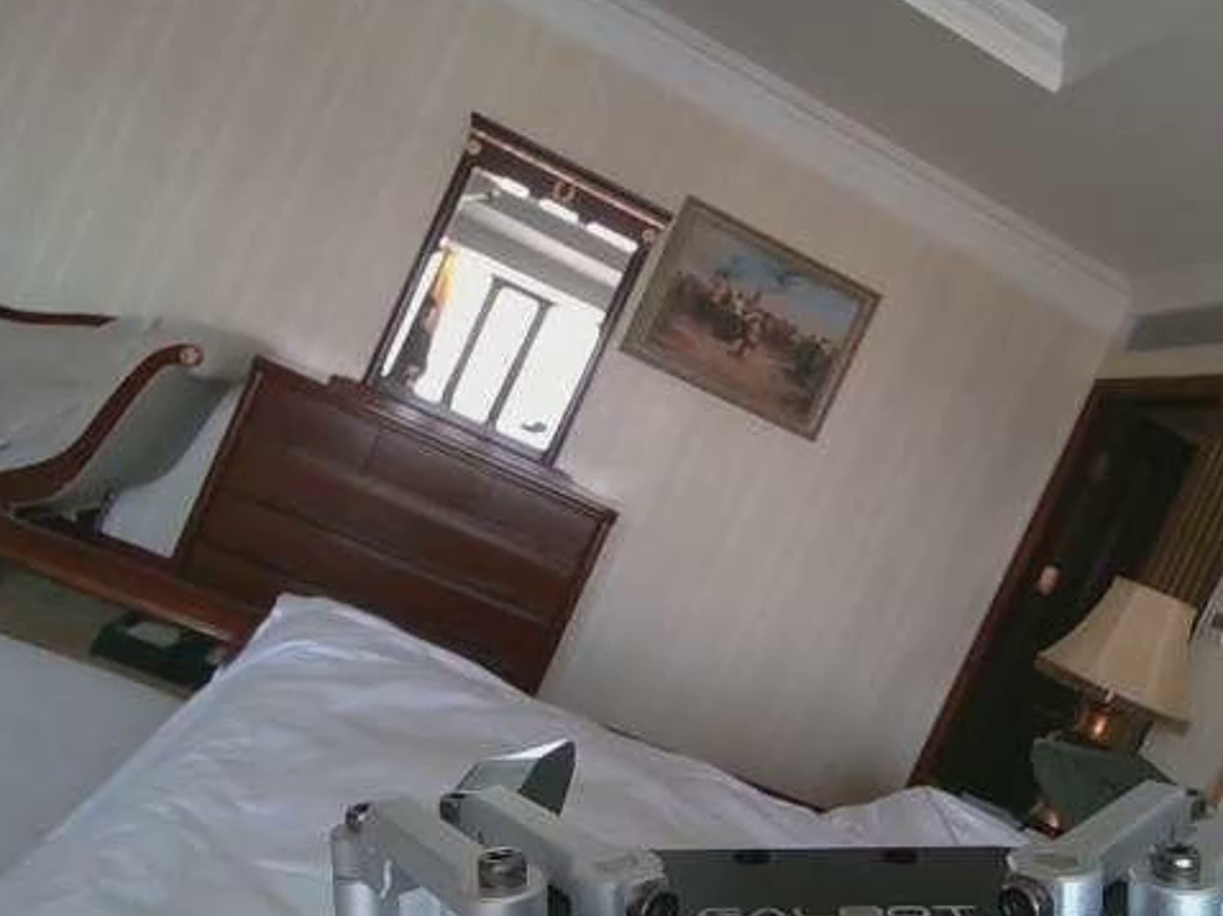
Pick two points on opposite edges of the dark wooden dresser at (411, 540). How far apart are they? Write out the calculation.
Actual size: about 108.3 cm
Endpoints: (218, 458), (572, 608)
Size in the image = sqrt((572 - 218)^2 + (608 - 458)^2) = 384 px
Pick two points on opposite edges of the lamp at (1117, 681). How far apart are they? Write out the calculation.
Actual size: about 41.5 cm
Endpoints: (1076, 722), (1192, 610)
Size in the image = sqrt((1192 - 1076)^2 + (722 - 610)^2) = 161 px
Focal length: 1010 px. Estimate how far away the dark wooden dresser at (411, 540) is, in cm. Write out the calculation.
Depth = focal length * actual size / size in the image = 1010 * 108.3 / 384 = 284.9 cm
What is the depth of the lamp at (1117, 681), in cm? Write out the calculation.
Depth = focal length * actual size / size in the image = 1010 * 41.5 / 161 = 260.3 cm
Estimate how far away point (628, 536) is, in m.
3.53
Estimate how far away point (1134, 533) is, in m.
3.47
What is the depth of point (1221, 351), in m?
3.17
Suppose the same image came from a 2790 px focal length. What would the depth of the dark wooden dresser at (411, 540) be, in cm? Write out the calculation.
Depth = focal length * actual size / size in the image = 2790 * 108.3 / 384 = 786.9 cm
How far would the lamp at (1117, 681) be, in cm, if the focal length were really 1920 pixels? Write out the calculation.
Depth = focal length * actual size / size in the image = 1920 * 41.5 / 161 = 494.9 cm
